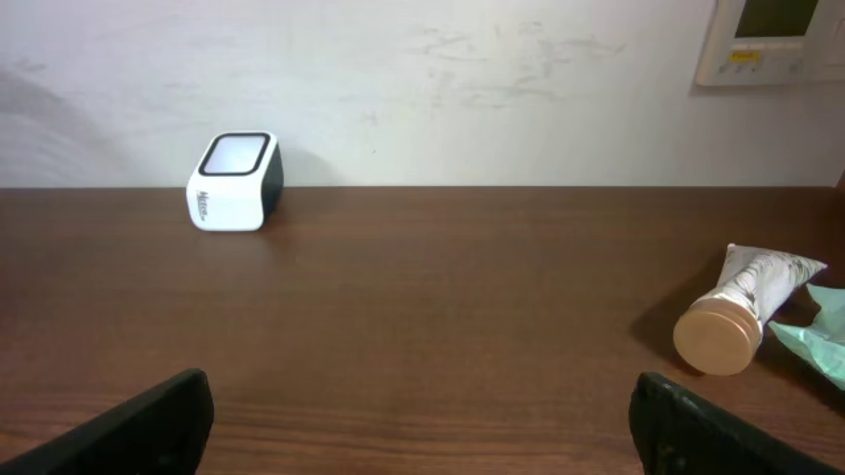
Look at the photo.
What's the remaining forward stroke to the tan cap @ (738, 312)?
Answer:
170 millimeters
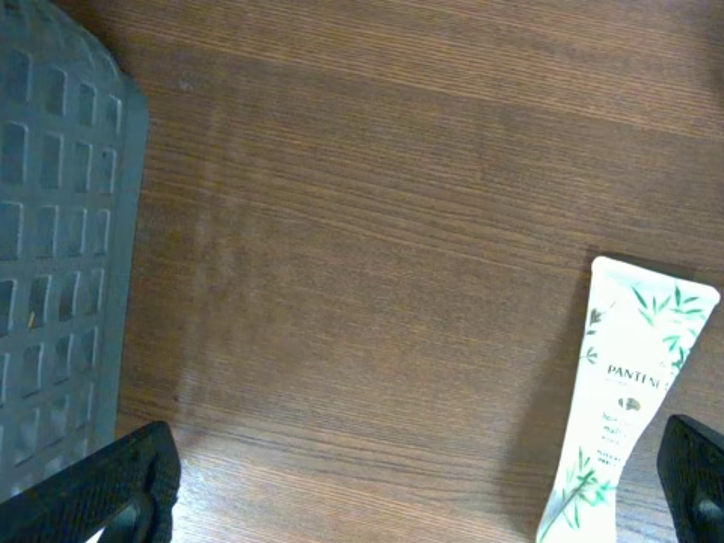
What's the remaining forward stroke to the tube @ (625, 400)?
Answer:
156 millimeters
